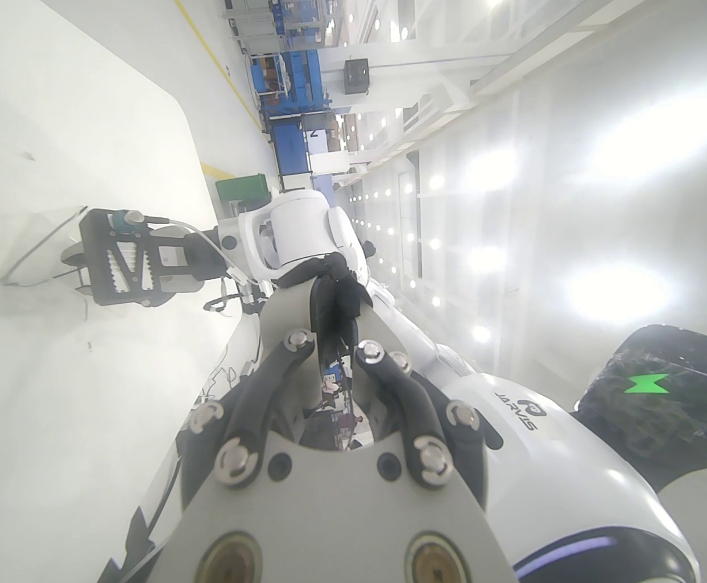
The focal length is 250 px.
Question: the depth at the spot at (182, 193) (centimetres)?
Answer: 53.6 centimeters

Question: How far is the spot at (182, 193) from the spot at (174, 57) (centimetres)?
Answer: 242.8 centimeters

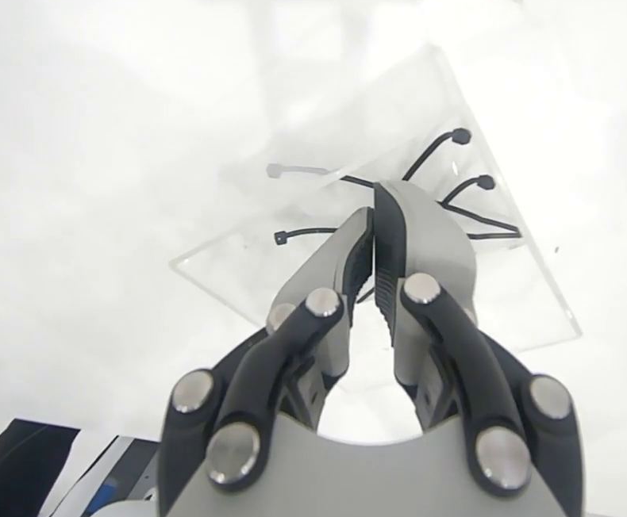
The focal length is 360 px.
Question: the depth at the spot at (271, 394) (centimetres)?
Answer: 7.5 centimeters

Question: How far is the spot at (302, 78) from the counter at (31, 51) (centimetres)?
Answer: 8.3 centimeters

